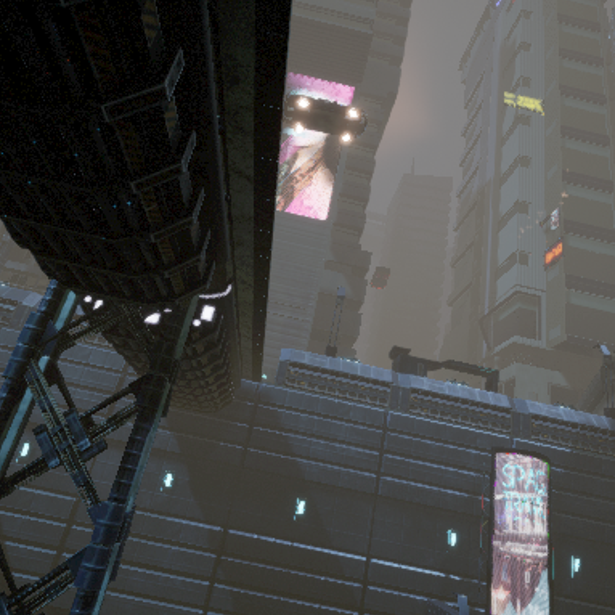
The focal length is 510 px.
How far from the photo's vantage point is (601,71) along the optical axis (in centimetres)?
5665

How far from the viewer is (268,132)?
24.6 feet

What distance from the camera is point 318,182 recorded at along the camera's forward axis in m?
63.1

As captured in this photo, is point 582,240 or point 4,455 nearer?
point 4,455

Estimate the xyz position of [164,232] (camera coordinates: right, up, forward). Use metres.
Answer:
(-2.04, 1.11, 7.38)

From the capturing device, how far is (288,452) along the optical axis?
23285 mm

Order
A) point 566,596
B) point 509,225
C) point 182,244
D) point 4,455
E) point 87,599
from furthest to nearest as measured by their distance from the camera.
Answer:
point 509,225, point 566,596, point 4,455, point 87,599, point 182,244

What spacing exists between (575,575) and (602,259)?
112 feet

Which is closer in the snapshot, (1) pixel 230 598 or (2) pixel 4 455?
(2) pixel 4 455

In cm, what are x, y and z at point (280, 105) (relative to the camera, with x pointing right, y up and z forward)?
(-37, 282, 688)

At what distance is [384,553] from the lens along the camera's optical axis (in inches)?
888

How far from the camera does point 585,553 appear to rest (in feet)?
76.4

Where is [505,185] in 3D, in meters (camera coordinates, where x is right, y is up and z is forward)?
(22.74, 14.13, 56.99)

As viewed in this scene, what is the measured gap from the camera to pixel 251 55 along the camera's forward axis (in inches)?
241

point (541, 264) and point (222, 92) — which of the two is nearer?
point (222, 92)

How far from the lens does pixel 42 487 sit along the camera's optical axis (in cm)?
2237

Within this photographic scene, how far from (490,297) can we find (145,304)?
50868mm

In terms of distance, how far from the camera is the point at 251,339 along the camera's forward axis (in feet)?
59.8

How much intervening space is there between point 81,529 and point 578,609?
20523 mm

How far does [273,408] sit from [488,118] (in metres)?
59.7

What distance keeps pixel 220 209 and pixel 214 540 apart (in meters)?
17.2

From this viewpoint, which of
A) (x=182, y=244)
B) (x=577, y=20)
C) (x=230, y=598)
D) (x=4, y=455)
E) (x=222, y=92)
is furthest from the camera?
(x=577, y=20)

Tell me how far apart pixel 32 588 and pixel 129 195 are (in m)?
7.02
